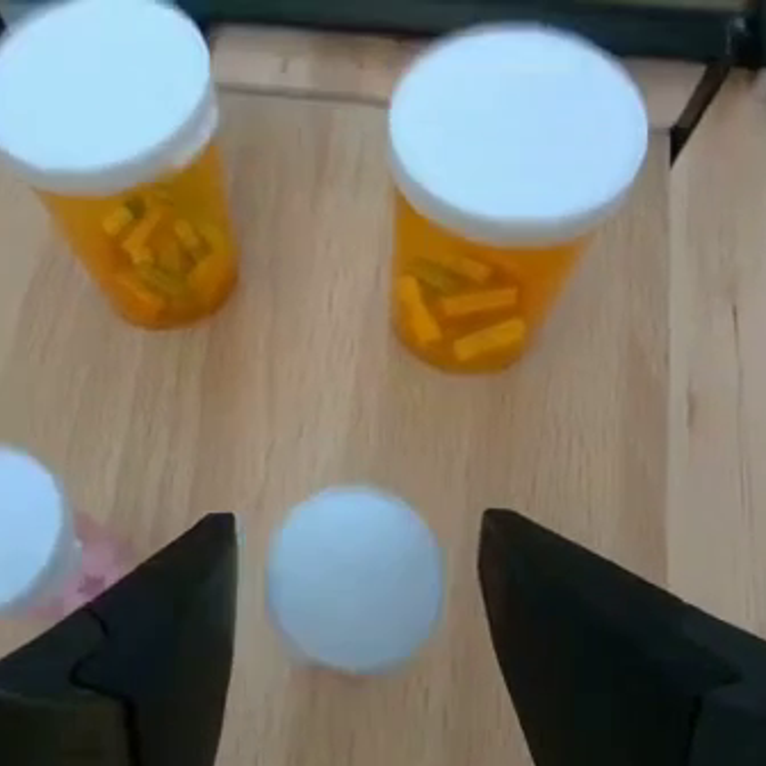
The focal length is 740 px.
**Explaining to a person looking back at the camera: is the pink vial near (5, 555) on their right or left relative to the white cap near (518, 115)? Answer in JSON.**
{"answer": "right"}

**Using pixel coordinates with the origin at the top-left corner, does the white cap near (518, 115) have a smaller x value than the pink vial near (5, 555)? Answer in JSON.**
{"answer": "no"}

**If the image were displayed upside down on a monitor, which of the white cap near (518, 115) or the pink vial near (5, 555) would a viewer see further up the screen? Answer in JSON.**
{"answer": "the pink vial"}

